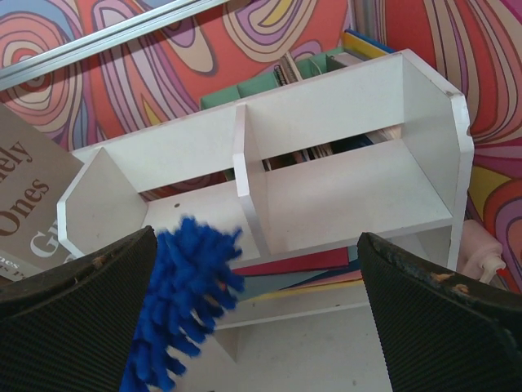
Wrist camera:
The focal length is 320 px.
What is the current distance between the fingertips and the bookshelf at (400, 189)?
259mm.

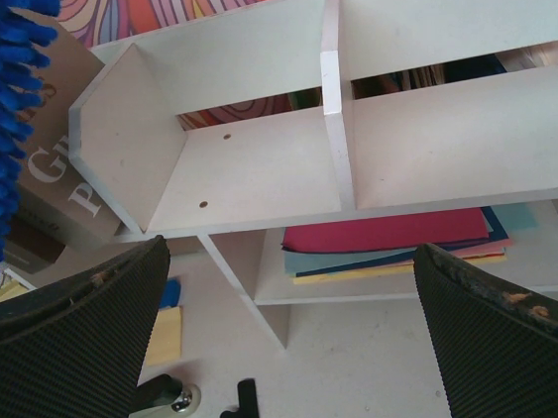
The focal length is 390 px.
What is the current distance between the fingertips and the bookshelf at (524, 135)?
243mm.

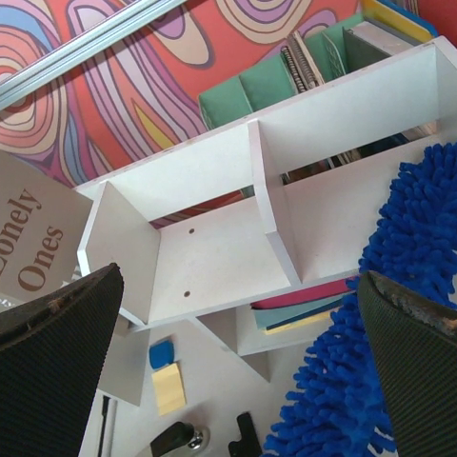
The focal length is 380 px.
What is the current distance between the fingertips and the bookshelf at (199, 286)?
292mm.

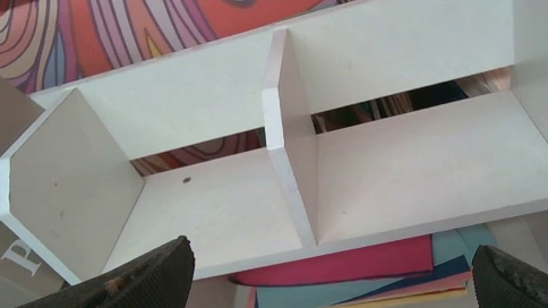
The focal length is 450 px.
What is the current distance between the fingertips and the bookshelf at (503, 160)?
234mm.

